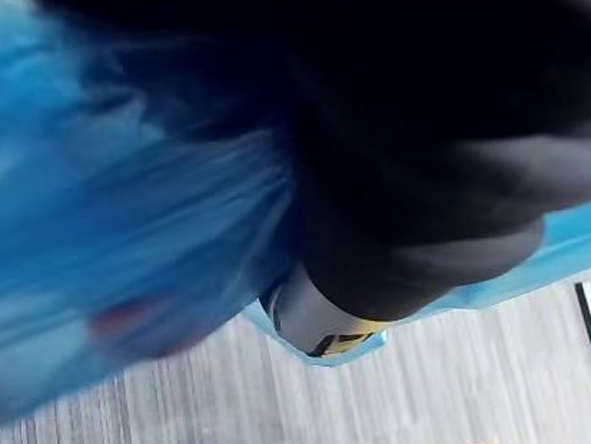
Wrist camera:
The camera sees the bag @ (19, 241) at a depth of 80 mm.
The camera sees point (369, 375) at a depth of 1004 mm.
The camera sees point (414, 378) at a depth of 1110 mm.
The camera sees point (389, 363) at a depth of 1063 mm.
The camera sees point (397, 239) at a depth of 69 mm.
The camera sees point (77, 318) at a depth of 94 mm.
